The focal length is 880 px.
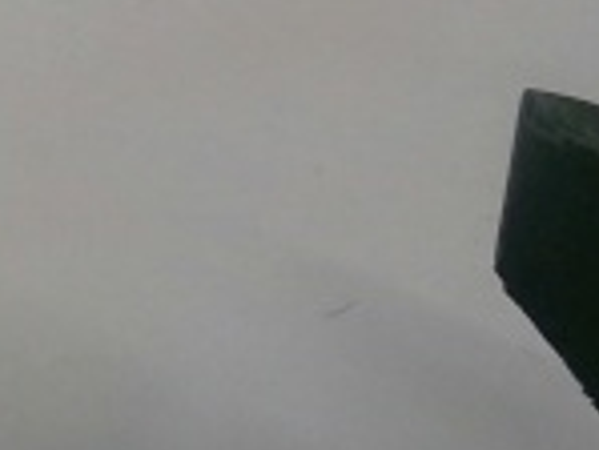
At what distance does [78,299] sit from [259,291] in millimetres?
35

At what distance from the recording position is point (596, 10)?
25.0cm

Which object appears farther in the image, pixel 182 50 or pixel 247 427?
pixel 182 50

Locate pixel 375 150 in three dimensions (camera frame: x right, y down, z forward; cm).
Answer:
(1.7, -1.7, 20.5)

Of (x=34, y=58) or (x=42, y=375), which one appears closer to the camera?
(x=42, y=375)

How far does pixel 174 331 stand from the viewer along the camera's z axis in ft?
0.54

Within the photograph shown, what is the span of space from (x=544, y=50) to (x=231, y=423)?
0.14 metres

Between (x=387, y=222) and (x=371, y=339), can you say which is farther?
(x=387, y=222)

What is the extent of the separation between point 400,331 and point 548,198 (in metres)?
0.08

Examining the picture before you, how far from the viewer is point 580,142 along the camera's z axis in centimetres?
9.2

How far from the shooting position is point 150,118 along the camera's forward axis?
21.0 cm

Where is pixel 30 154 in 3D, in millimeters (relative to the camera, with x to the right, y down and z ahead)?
(-63, -16, 199)

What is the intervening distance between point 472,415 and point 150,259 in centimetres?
6.7

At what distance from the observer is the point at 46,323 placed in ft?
0.54

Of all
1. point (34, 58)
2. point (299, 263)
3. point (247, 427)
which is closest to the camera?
point (247, 427)

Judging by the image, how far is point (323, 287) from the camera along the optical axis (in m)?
0.17

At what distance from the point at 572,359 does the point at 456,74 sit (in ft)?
0.46

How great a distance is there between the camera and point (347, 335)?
0.17m

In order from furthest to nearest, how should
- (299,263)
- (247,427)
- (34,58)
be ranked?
1. (34,58)
2. (299,263)
3. (247,427)

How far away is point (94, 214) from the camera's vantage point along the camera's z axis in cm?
18.6

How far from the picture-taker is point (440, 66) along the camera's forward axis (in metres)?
0.23

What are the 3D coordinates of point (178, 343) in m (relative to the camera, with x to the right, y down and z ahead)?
(-0.023, 0.022, 0.164)

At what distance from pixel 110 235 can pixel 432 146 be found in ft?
0.25
